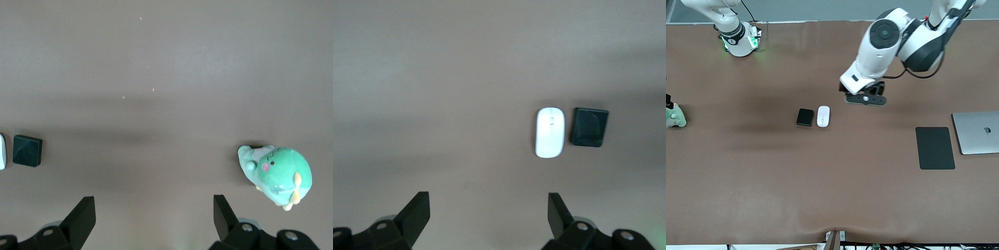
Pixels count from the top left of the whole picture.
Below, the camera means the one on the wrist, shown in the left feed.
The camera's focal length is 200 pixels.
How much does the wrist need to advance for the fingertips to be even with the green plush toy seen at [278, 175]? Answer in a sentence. The along-axis distance from the fingertips to the green plush toy seen at [278, 175] works out to 9.3 in.
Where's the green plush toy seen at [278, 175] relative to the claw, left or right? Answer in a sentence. To bring the tool in line with the green plush toy seen at [278, 175], nudge it right.
